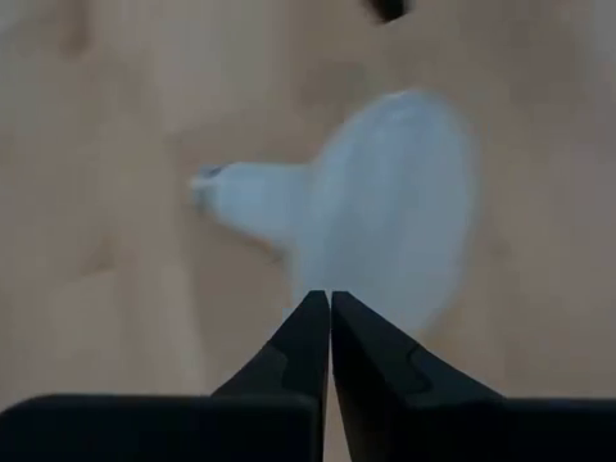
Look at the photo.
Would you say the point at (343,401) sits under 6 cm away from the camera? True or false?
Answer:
false
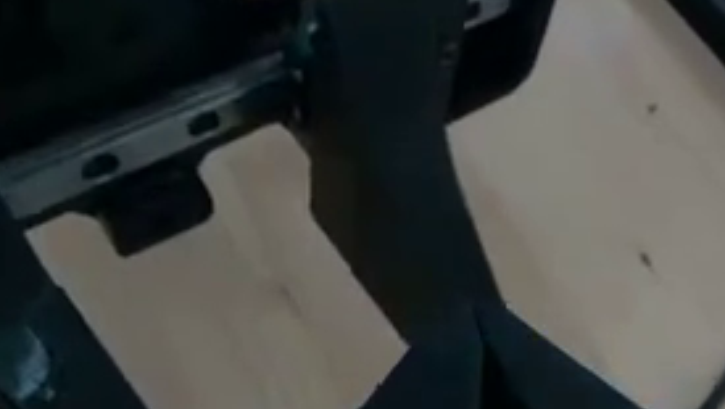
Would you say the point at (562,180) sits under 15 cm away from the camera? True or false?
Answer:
false
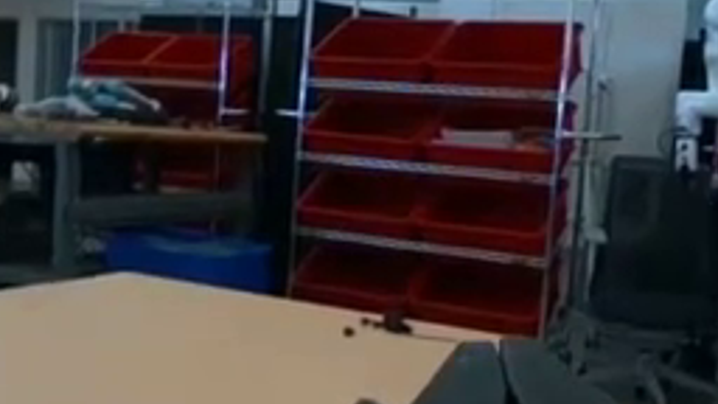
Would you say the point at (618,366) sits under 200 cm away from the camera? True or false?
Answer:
false
